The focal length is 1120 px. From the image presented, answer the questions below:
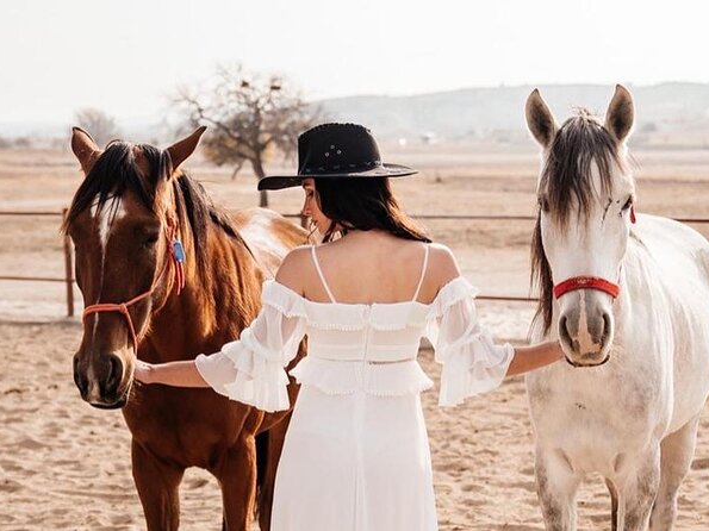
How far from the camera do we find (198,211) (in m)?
3.92

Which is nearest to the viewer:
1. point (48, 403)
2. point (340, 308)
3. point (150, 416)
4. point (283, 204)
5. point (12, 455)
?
point (340, 308)

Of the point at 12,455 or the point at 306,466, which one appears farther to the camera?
the point at 12,455

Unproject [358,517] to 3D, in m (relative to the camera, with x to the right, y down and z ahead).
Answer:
(0.01, 0.61, 2.71)

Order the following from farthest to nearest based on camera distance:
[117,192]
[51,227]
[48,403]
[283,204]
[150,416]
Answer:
[283,204]
[51,227]
[48,403]
[150,416]
[117,192]

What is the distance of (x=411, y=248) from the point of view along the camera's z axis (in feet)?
8.86

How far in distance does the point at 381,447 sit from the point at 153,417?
55.1 inches

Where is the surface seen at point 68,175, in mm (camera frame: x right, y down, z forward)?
(-11685, -3676, 45856)

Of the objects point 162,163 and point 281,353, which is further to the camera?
point 162,163

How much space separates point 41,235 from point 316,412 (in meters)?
19.3

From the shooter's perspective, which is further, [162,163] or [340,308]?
[162,163]

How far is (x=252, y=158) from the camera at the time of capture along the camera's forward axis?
21533 mm

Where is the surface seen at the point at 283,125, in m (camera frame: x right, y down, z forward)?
(-1.44, -2.83, 22.67)

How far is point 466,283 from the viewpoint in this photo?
2705 millimetres

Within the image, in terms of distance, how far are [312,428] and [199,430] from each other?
1.26 metres

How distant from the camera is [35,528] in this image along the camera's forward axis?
5.38m

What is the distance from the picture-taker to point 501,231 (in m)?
20.9

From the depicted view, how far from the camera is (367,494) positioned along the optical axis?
8.92 feet

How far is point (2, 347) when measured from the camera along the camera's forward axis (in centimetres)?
1005

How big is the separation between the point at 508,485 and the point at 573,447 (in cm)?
247

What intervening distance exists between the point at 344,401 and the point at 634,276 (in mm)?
1383

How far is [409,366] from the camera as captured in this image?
2762 mm

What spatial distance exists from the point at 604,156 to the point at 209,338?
62.6 inches
